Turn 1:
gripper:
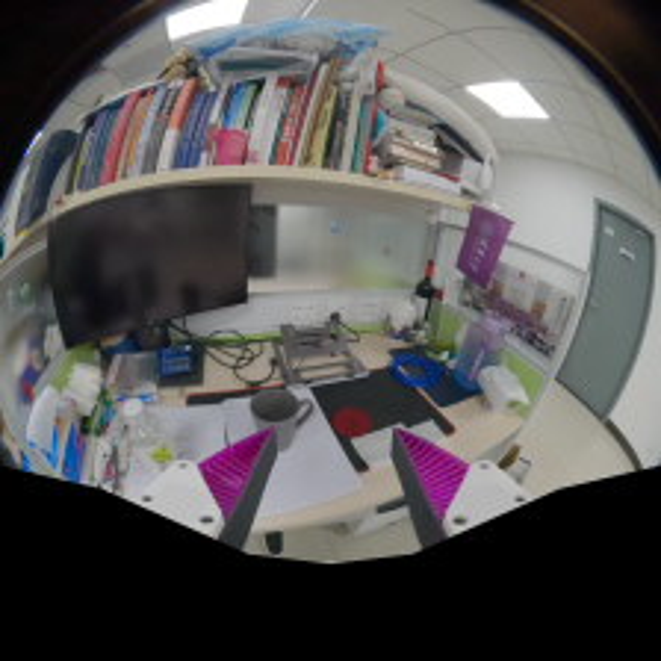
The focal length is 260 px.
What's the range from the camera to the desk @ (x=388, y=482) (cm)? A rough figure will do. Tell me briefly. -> The desk @ (x=388, y=482) sits 40 cm from the camera.
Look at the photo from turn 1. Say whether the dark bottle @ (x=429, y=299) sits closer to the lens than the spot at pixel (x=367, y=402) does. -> Nope.
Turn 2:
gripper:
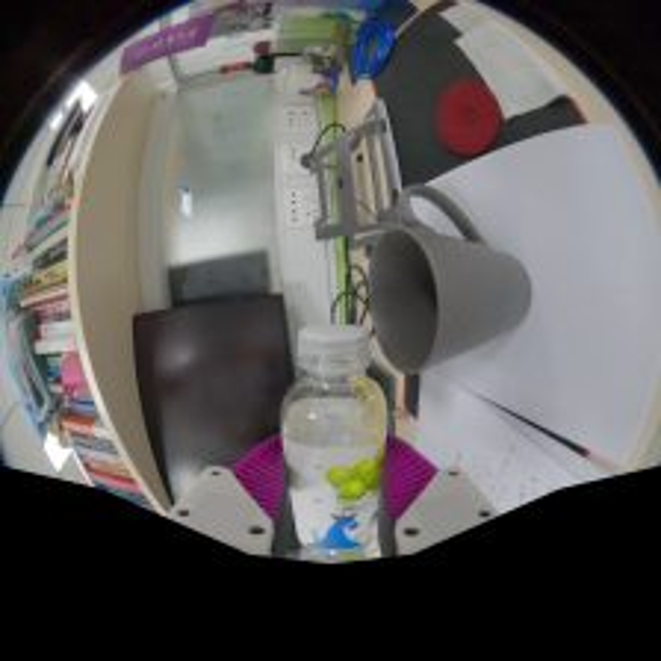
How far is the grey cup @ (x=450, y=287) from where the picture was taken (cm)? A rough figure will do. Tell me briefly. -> The depth of the grey cup @ (x=450, y=287) is 10 cm.
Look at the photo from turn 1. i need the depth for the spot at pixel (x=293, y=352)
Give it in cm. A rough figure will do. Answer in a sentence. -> The distance between the lens and the spot at pixel (x=293, y=352) is 68 cm.
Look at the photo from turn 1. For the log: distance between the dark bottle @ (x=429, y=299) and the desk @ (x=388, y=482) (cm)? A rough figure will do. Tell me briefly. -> Straight-line distance, the dark bottle @ (x=429, y=299) to the desk @ (x=388, y=482): 64 cm.
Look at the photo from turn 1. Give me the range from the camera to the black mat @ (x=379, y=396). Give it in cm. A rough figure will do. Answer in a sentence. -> The image puts the black mat @ (x=379, y=396) at a depth of 62 cm.
